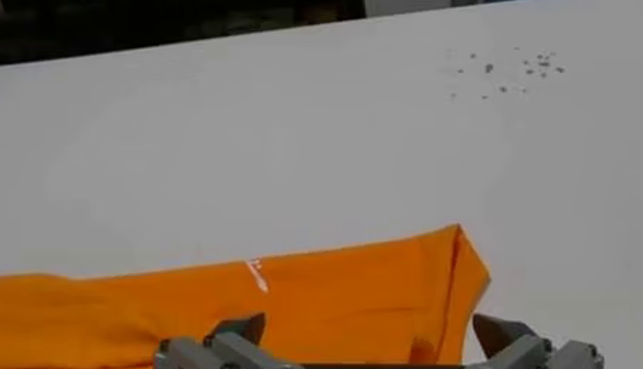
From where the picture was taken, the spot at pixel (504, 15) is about 22.2 inches away.
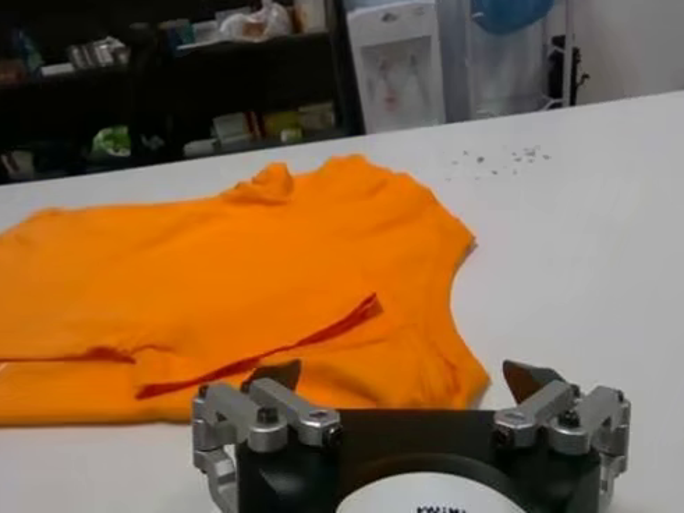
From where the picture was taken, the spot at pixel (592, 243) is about 13.0 inches away.
